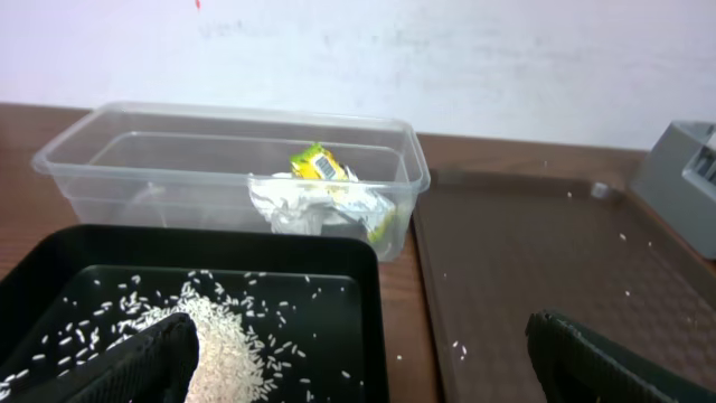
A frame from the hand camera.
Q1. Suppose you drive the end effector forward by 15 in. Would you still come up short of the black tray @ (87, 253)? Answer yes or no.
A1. no

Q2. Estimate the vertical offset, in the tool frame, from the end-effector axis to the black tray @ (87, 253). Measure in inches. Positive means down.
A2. 4.2

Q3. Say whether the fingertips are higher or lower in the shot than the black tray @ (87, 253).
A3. lower

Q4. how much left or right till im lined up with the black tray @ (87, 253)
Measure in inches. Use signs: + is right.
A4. -9.4

